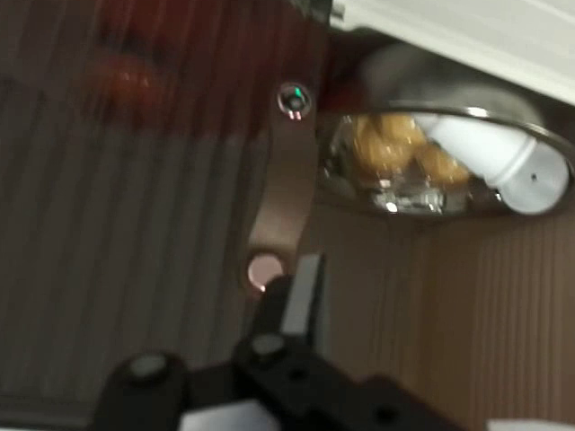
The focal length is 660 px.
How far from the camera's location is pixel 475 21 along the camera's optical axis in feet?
1.136

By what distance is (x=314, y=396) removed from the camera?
0.101 m

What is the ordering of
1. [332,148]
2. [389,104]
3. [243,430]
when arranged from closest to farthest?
[243,430], [389,104], [332,148]

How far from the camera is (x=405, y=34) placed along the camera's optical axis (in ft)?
1.111

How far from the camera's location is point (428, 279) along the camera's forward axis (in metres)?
0.555

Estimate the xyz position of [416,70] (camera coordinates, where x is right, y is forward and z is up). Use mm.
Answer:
(71, 355, 80)

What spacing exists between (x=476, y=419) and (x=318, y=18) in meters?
0.315

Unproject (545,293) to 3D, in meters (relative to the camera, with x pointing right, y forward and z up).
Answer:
(0.181, 0.442, -0.055)

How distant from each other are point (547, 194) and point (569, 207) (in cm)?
5.9

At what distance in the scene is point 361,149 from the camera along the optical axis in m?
0.442

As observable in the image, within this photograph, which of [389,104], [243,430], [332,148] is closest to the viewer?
[243,430]

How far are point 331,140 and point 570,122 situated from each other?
0.152 m

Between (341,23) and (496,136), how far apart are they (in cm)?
10.6

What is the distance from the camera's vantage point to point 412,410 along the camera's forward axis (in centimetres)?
9.1

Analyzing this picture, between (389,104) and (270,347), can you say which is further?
(389,104)

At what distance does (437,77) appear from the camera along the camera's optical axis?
354mm

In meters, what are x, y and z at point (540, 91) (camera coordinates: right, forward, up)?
(0.145, 0.361, 0.072)

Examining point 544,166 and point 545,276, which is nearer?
point 544,166

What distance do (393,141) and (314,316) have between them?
0.310 m

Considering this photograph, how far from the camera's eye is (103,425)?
0.331 ft

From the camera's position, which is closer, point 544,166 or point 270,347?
point 270,347

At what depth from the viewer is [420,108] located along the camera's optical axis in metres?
0.344

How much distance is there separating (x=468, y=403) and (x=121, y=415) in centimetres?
42.8
